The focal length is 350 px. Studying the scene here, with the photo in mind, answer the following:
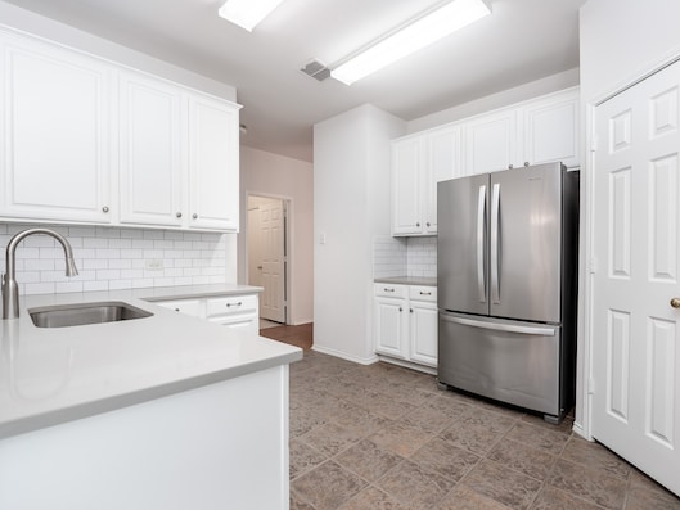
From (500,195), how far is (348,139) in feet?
6.03

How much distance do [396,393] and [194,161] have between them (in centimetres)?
242

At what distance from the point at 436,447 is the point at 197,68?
332 cm

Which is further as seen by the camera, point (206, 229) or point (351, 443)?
point (206, 229)

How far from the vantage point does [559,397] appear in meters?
2.31

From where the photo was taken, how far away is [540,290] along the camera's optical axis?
2388mm

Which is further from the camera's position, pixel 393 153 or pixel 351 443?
pixel 393 153

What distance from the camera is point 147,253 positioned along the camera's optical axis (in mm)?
2737

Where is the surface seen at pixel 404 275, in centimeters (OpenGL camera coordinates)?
(74, -24, -405)

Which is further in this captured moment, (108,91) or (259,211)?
(259,211)

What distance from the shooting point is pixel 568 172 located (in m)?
2.49

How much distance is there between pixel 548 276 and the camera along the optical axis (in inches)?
92.8

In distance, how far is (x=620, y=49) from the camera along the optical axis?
1971 millimetres

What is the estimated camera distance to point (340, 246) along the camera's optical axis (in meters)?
3.91

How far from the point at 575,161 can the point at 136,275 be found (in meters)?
3.44

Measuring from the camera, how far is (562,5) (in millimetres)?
2264

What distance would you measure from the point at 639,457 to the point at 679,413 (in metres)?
0.36

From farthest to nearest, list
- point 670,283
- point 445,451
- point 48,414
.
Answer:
1. point 445,451
2. point 670,283
3. point 48,414

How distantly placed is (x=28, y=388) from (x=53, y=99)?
2180 millimetres

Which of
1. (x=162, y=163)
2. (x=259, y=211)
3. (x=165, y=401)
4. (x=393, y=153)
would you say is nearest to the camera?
(x=165, y=401)

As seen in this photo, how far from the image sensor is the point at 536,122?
9.43 feet

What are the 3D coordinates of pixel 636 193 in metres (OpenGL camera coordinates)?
(1.53, 0.32, -1.83)

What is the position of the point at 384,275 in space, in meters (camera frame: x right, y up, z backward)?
(0.49, -0.23, -3.82)
